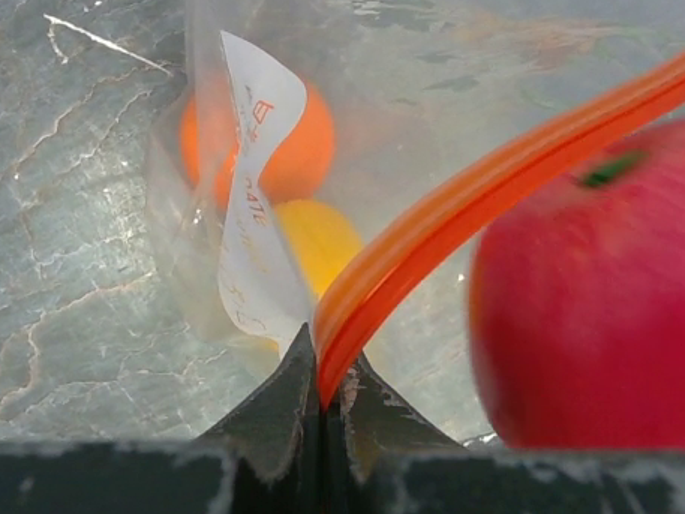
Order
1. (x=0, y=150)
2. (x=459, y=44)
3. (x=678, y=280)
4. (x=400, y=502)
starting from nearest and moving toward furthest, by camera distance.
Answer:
(x=400, y=502) → (x=678, y=280) → (x=0, y=150) → (x=459, y=44)

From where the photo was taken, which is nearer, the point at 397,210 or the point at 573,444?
the point at 573,444

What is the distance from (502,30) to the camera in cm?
34.8

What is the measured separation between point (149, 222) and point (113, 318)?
0.208 feet

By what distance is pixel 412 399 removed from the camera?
40.5 centimetres

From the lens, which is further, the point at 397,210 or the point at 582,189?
the point at 397,210

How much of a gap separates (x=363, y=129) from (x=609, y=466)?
32.7 centimetres

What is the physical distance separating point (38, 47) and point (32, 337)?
165 mm

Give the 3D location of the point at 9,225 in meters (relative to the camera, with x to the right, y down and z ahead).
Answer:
(-0.187, -0.018, 0.323)

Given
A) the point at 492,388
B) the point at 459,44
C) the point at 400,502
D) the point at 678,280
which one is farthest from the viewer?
the point at 459,44

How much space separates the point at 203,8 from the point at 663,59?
0.287 m

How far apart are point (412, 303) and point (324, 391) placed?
290 mm

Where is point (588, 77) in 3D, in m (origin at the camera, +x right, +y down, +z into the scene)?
(0.154, -0.113, 0.367)

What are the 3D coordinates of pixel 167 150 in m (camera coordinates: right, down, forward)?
(-0.099, -0.060, 0.329)

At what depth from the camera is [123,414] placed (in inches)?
14.42

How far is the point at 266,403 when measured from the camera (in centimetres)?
9.2

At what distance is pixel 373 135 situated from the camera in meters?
0.350

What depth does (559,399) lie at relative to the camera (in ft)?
0.309

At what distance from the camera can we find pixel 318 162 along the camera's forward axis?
34.7cm

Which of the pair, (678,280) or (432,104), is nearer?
(678,280)

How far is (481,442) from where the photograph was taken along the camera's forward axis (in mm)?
424

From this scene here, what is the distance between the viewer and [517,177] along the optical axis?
10.0cm
